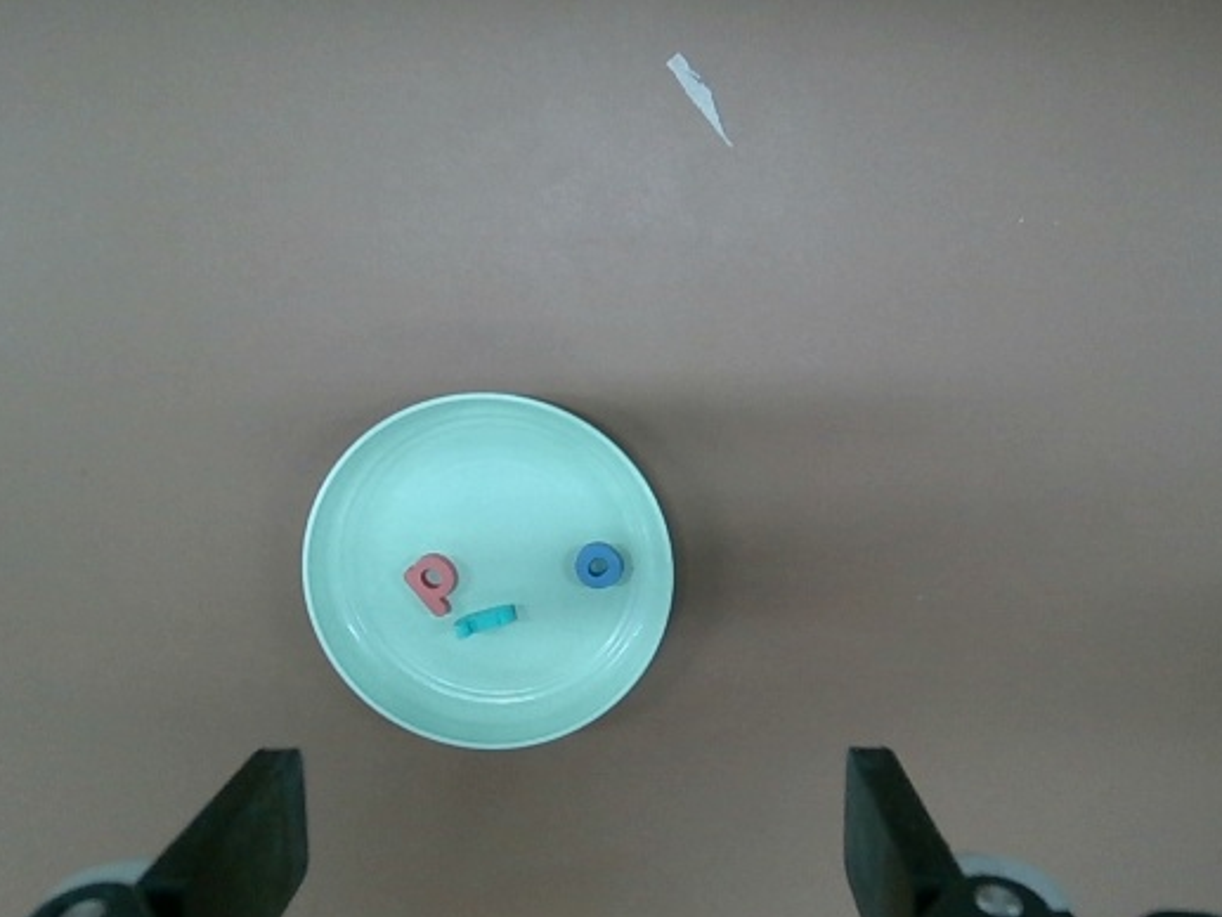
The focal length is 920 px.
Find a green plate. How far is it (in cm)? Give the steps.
Position in the image: (499, 483)
Edge pixels: (303, 571), (672, 571)
Size in pixels = 672 - 303 = 369 px
Actual size: about 19.8 cm
Distance = focal length * actual size / size in pixels = 920 * 19.8 / 369 = 49.4 cm
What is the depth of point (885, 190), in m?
0.483
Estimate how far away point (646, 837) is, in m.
0.539
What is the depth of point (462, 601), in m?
0.512
